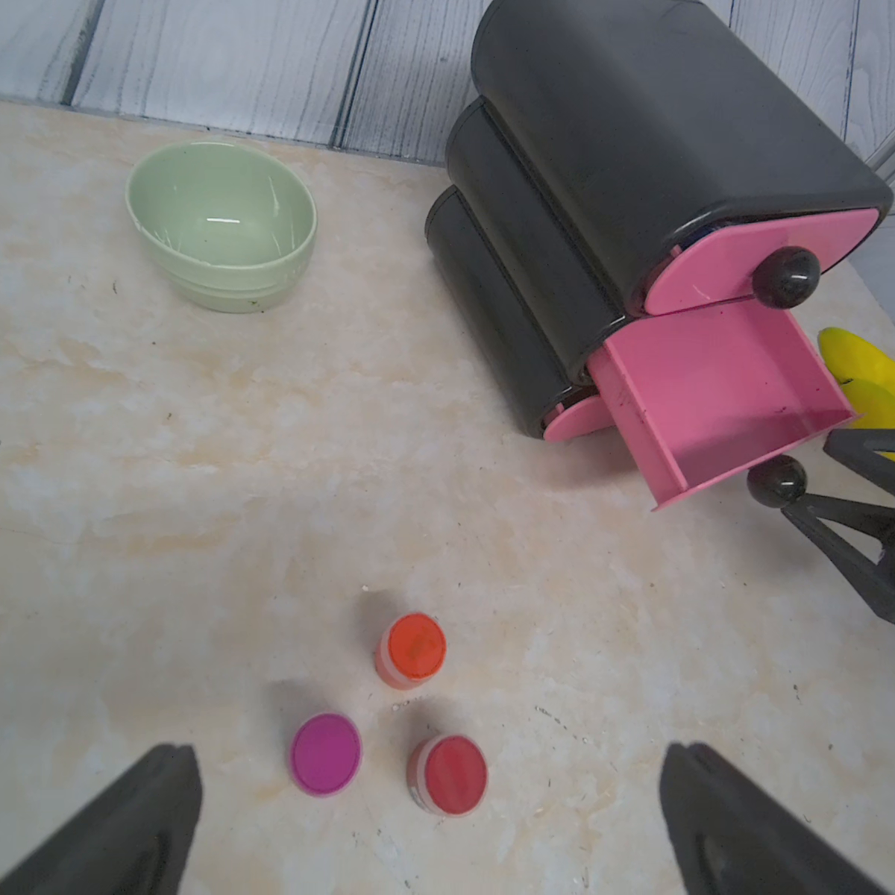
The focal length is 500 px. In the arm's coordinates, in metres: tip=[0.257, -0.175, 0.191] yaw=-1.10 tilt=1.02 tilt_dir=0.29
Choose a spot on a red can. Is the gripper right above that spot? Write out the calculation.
Red can: pixel (445, 762)
Where the gripper would land: (319, 770)
Gap right in the picture ~ 0.057 m
Gap up in the picture ~ 0.004 m
Picture right, in the arm's axes = (cos(yaw), sin(yaw)) = (cos(-1.10), sin(-1.10)) = (0.454, -0.891)
Picture up, in the arm's axes = (-sin(yaw), cos(yaw)) = (0.891, 0.454)
Move = gap right * picture right + gap up * picture up = 0.057 * (0.454, -0.891) + 0.004 * (0.891, 0.454) = (0.029, -0.049) m
Target = tip + move = (0.257, -0.175) + (0.029, -0.049) = (0.286, -0.224) m
Length of the move = sqrt(0.029**2 + (-0.049)**2) = 0.057 m
Lined up (within 0.02 m)? 0.057 >= 0.02, so no
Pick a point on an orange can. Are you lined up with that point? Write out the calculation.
Orange can: pixel (410, 650)
Where the gripper would land: (319, 770)
Gap right in the picture ~ 0.041 m
Gap up in the picture ~ 0.049 m
Picture right, in the arm's axes = (cos(yaw), sin(yaw)) = (cos(-1.10), sin(-1.10)) = (0.454, -0.891)
Picture up, in the arm's axes = (-sin(yaw), cos(yaw)) = (0.891, 0.454)
Move = gap right * picture right + gap up * picture up = 0.041 * (0.454, -0.891) + 0.049 * (0.891, 0.454) = (0.062, -0.014) m
Target = tip + move = (0.257, -0.175) + (0.062, -0.014) = (0.319, -0.189) m
Length of the move = sqrt(0.062**2 + (-0.014)**2) = 0.064 m
Lined up (within 0.02 m)? 0.064 >= 0.02, so no
